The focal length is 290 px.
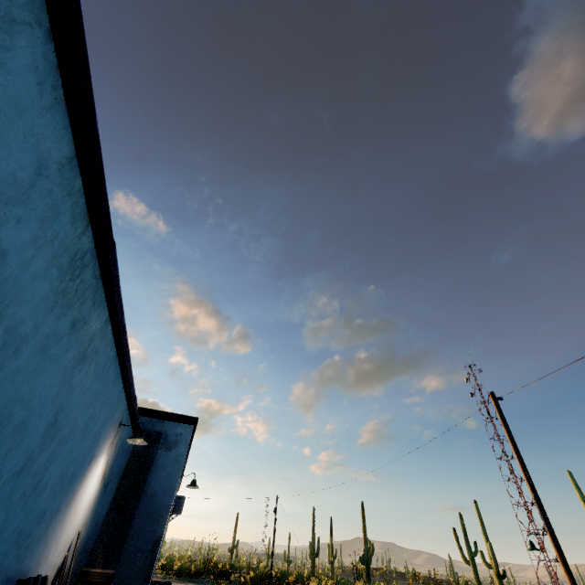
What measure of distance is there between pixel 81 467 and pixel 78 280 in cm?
384

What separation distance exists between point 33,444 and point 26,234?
2527 millimetres

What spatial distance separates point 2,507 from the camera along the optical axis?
306 cm

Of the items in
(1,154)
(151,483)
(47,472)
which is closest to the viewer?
(1,154)

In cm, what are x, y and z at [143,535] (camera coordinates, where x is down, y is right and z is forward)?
(654, -403, 788)

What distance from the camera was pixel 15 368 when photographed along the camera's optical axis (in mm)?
2658

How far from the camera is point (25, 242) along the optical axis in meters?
2.36

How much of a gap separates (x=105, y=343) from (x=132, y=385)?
250cm

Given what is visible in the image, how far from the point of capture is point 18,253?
7.63ft

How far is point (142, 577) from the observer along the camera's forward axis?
7387 millimetres

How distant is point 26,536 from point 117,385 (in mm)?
2395

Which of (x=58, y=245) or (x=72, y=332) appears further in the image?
(x=72, y=332)

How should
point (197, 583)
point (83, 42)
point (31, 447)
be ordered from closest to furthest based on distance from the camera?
point (83, 42) → point (31, 447) → point (197, 583)

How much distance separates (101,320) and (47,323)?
4.19 feet

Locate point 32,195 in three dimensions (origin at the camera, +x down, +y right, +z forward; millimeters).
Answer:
(-764, -2042, 2297)

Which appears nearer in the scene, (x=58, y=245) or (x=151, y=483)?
(x=58, y=245)

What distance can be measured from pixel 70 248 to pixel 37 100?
136 centimetres

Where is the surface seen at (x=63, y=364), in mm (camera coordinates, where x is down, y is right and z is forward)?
(856, -2731, 3488)

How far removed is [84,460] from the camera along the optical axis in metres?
5.10

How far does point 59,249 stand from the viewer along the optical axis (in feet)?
9.27

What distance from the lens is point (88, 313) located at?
12.3ft

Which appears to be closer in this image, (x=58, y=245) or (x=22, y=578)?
(x=58, y=245)

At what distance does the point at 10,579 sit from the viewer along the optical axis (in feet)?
12.0
